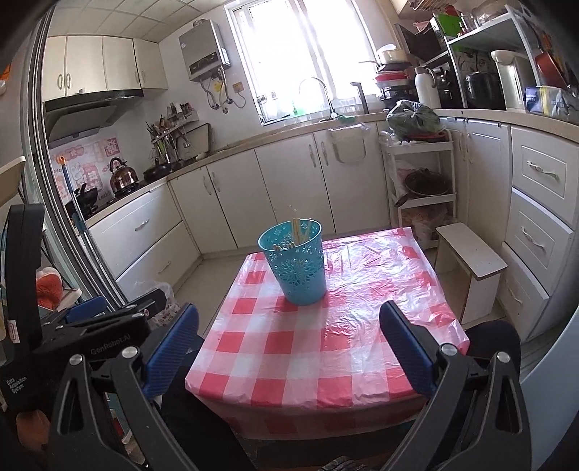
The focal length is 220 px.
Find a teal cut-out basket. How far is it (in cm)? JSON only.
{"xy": [298, 270], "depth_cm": 43.3}
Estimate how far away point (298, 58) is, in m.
1.38
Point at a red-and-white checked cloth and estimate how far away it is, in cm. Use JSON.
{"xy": [282, 370], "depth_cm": 34.5}
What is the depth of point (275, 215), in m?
1.48
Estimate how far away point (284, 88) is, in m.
1.53
